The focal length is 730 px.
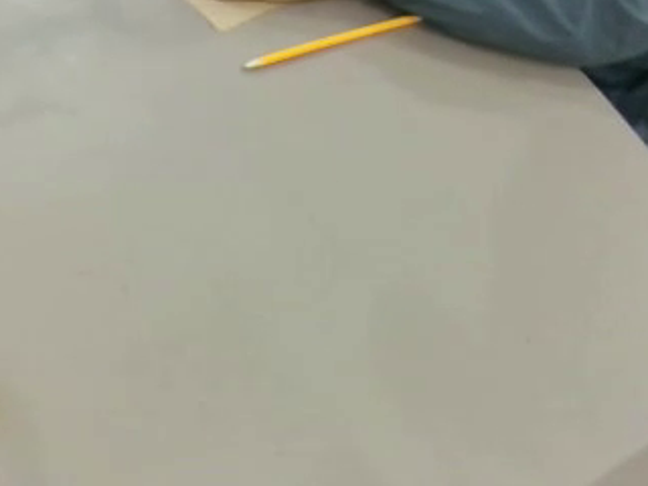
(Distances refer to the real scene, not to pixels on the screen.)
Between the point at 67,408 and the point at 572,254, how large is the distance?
38.1 cm

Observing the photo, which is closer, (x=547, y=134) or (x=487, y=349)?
(x=487, y=349)

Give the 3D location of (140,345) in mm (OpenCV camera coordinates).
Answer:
(-125, 69, 488)

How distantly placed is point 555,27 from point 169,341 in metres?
0.401

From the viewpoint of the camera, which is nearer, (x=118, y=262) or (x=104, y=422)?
(x=104, y=422)

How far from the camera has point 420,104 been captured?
604 mm

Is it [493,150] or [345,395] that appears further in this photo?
[493,150]

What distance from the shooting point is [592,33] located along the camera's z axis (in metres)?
0.582

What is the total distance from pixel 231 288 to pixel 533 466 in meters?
0.240

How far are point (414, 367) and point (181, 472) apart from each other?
0.169 m

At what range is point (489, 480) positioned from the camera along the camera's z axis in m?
0.449

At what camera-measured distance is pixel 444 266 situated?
0.527 m

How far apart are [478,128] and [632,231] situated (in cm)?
15.0

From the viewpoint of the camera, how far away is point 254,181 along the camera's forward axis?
0.558 meters

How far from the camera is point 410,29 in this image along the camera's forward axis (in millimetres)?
649

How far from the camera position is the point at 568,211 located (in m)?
0.557

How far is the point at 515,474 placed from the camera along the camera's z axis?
0.452 m

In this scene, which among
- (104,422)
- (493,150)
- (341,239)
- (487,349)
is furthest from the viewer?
(493,150)

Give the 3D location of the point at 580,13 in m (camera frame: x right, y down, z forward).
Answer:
(0.214, -0.195, 0.572)

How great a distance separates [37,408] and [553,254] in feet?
1.272

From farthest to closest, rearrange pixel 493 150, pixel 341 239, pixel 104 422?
pixel 493 150 → pixel 341 239 → pixel 104 422

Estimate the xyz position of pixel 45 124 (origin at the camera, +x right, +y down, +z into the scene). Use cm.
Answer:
(-23.1, -10.4, 58.3)

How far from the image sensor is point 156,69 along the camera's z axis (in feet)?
2.019
